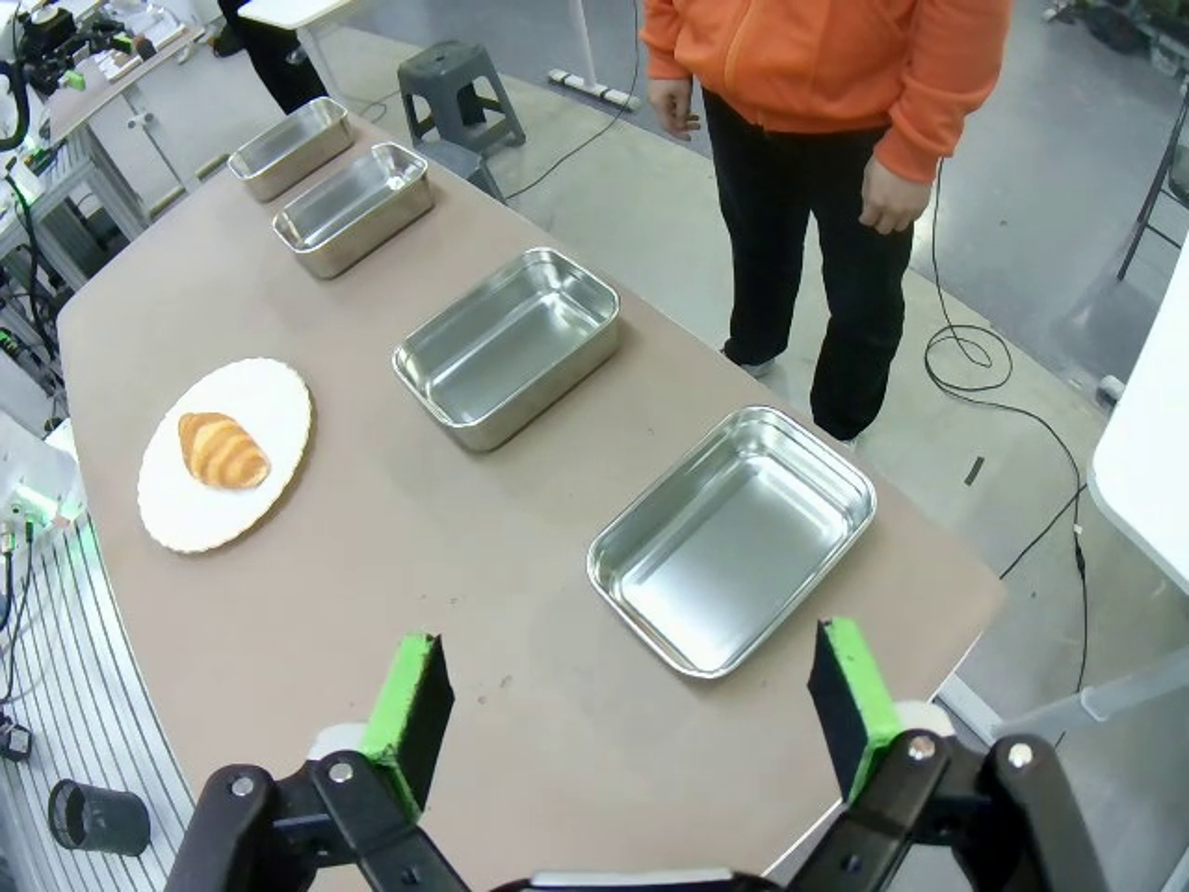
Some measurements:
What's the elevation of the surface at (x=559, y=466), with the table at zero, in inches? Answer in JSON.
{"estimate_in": 0.0}
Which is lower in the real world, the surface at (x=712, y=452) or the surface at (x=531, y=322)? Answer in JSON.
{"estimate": "surface at (x=531, y=322)"}
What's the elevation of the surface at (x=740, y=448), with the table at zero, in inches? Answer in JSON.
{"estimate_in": 0.8}
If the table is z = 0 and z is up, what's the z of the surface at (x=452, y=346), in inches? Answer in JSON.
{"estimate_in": 0.6}
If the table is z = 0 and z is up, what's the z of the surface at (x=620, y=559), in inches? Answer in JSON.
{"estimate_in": 0.8}
